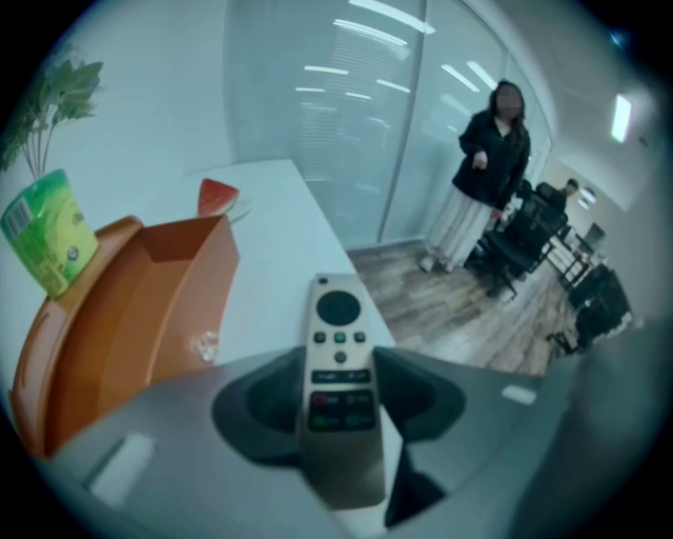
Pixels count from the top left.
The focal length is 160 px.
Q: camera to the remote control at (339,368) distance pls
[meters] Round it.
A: 0.09 meters.
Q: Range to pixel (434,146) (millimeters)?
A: It's about 939 millimeters away.
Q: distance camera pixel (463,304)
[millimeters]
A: Depth: 1079 millimeters.
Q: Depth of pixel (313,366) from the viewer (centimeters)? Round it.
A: It's roughly 9 centimeters from the lens.
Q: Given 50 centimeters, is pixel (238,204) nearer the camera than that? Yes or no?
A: Yes
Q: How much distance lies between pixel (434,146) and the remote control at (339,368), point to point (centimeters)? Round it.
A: Looks like 154 centimeters.
